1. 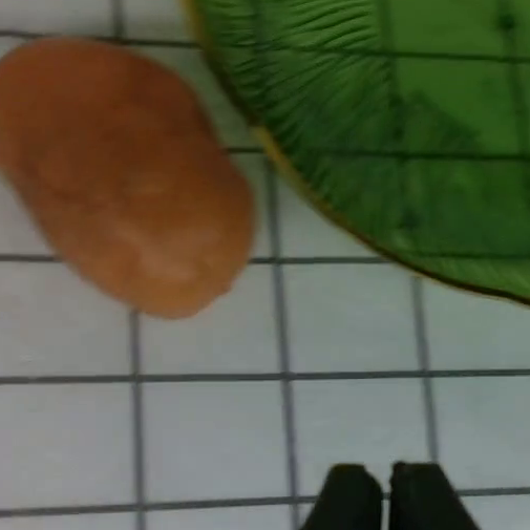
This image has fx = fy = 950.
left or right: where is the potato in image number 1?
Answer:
Left
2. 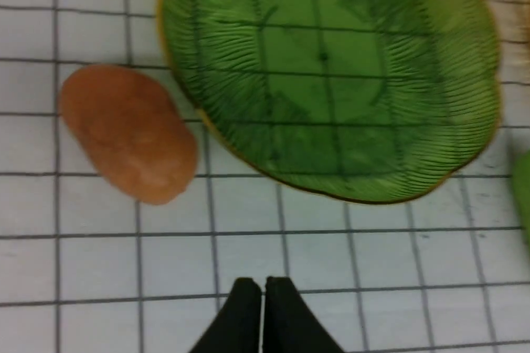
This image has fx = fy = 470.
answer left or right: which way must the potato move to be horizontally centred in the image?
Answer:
Right
